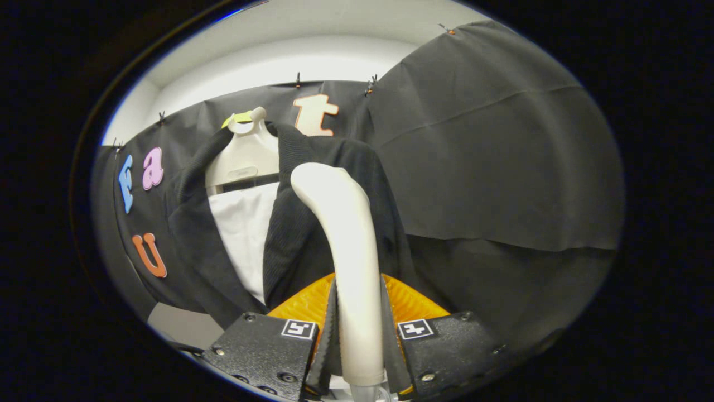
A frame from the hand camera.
**Find the depth of the garment steamer at column 348, row 251. Round it.**
0.12 m or so.

**The white shirt at column 245, row 234 from the spot at pixel column 435, row 220, distance? Round it.**
Roughly 0.47 m in a straight line.

**Which of the spot at pixel column 470, row 231 and the dark knitted jacket at column 312, row 224 is at the front, depth-wise?**
The dark knitted jacket at column 312, row 224, I think.

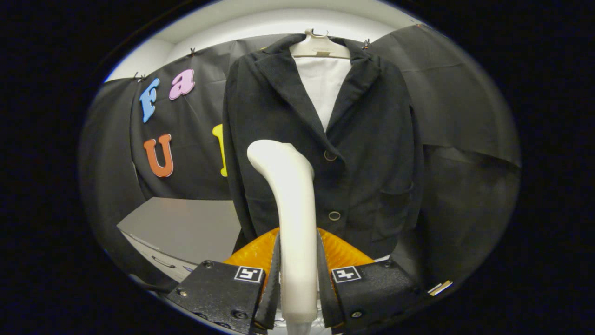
**Find the depth of the table at column 186, row 228. Round it.**
0.28 m or so.

**The white shirt at column 323, row 88 from the dark buttoned blazer at column 372, row 153, distance? Round it.**
Roughly 0.16 m in a straight line.

**Which of the dark buttoned blazer at column 372, row 153 and the cream-white plastic garment steamer at column 290, row 204 is at the front, depth-wise?**
The cream-white plastic garment steamer, I think.

